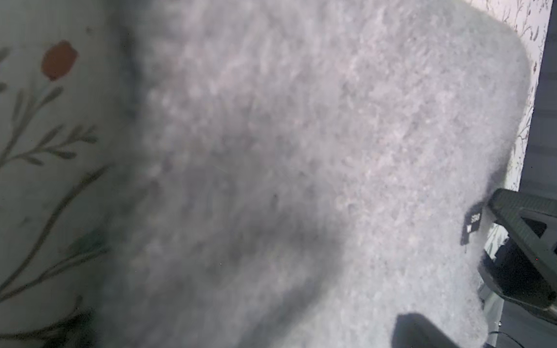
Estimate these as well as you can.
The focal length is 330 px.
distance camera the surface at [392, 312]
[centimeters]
16.4 centimeters
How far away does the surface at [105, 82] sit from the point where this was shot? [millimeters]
82 millimeters
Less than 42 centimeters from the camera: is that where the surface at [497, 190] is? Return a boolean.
true
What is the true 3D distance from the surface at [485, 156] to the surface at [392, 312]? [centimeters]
11.2 centimeters
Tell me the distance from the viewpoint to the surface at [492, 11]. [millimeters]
310 millimeters
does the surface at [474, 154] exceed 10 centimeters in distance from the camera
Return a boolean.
true
